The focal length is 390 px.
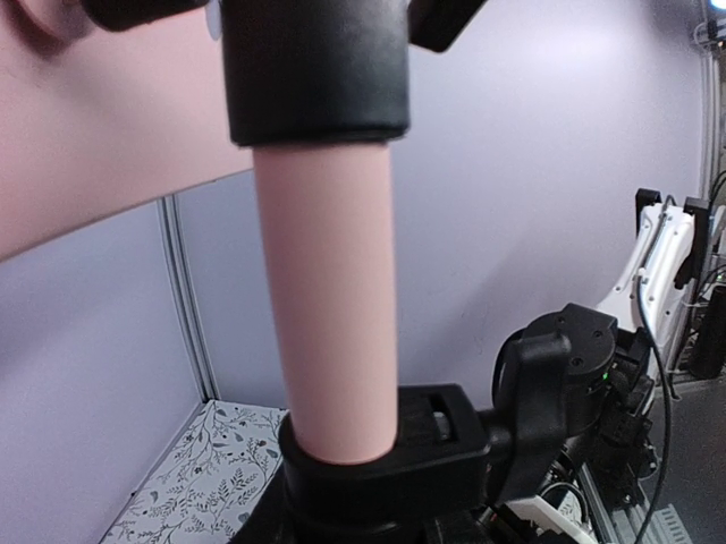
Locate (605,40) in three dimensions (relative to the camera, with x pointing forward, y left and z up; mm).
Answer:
(490, -420, 387)

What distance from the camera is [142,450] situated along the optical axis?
555 millimetres

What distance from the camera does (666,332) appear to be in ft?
1.226

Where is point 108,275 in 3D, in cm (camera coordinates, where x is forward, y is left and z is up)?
(52.0, 39.4, -1.4)

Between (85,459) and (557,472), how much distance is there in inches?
23.35

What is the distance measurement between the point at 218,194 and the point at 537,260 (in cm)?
58.0

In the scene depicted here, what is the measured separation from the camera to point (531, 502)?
0.182 meters

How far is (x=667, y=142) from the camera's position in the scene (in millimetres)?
520

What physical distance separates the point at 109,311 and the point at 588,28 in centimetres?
91.4

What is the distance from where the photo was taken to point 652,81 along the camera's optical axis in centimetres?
49.3

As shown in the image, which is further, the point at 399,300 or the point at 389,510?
the point at 399,300

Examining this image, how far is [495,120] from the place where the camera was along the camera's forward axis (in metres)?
0.566

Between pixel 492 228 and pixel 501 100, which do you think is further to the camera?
pixel 492 228

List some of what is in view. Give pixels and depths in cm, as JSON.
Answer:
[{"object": "pink pole", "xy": [329, 295], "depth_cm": 4.7}]

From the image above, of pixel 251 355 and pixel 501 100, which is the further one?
pixel 251 355

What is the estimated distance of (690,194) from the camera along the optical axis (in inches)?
21.21

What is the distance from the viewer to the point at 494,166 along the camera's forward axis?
0.588 m

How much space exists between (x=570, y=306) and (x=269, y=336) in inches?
23.82
